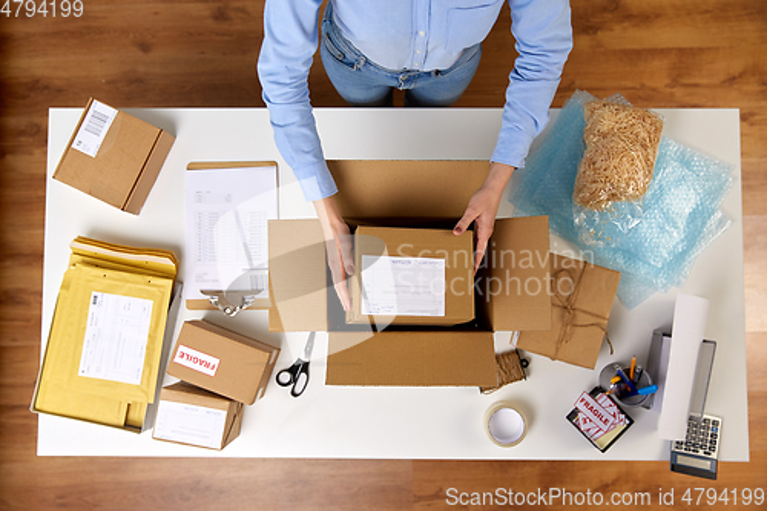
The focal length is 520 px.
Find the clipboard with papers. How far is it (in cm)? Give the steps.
Pixel: (229, 234)
Endpoints: (223, 312), (233, 161)
Span in pixels = sqrt((233 - 223)**2 + (312 - 161)**2) = 151 px
Physical span ~ 34.6 cm
Depth = focal length * physical span / span in pixels = 520 * 34.6 / 151 = 119.2 cm
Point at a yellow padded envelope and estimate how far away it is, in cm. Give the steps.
Pixel: (112, 316)
Endpoints: (85, 419), (129, 247)
Span in pixels = sqrt((129 - 85)**2 + (419 - 247)**2) = 178 px
Physical span ~ 39.2 cm
Depth = focal length * physical span / span in pixels = 520 * 39.2 / 178 = 114.5 cm
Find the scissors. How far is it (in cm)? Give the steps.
Pixel: (298, 370)
Endpoints: (290, 395), (313, 332)
Span in pixels = sqrt((313 - 290)**2 + (395 - 332)**2) = 67 px
Physical span ~ 15.1 cm
Depth = focal length * physical span / span in pixels = 520 * 15.1 / 67 = 117.2 cm
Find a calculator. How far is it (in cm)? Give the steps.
Pixel: (698, 447)
Endpoints: (687, 474), (709, 416)
Span in pixels = sqrt((709 - 687)**2 + (474 - 416)**2) = 62 px
Physical span ~ 13.7 cm
Depth = focal length * physical span / span in pixels = 520 * 13.7 / 62 = 114.9 cm
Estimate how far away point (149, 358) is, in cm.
114.1
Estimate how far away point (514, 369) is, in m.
1.16
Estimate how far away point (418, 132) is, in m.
1.20
